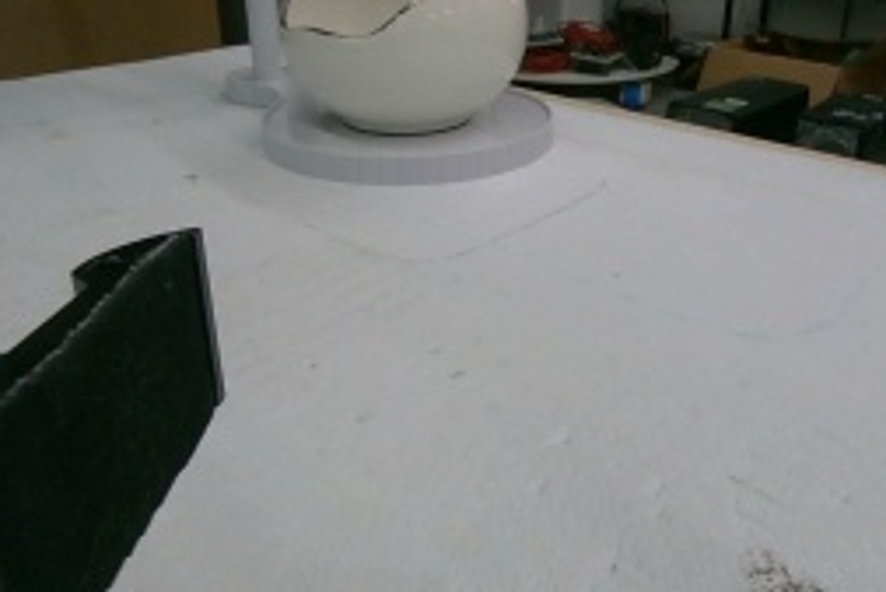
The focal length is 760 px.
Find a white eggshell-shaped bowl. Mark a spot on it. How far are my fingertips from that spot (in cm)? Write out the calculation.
Where the fingertips would meet: at (556, 271), depth ≈ 11.2 cm
White eggshell-shaped bowl: at (407, 26), depth ≈ 35.9 cm
Ahead = object depth - fingertip depth = 35.9 - 11.2 = 24.7 cm
Right of the fingertips ≈ -5.0 cm
Down from the fingertips ≈ -10.1 cm
Straight-line distance = √(ahead² + right² + down²) = √(24.7² + (-5.0)² + (-10.1)²) = 27.1 cm
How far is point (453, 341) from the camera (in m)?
0.247
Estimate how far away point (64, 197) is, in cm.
35.9
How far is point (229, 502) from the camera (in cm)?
18.1
